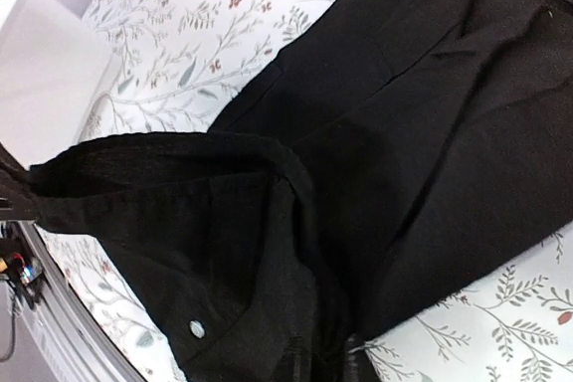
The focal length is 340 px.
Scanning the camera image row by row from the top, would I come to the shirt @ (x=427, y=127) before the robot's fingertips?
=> yes
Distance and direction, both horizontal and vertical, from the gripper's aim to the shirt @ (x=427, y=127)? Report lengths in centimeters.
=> 6.8 centimeters right, 2.6 centimeters up
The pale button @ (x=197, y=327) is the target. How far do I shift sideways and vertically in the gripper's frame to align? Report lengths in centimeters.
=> 9.9 centimeters left, 12.4 centimeters down
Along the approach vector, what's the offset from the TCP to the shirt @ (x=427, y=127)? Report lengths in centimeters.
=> 13.9 centimeters
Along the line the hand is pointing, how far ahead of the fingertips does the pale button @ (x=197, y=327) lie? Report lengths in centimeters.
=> 10.4 centimeters
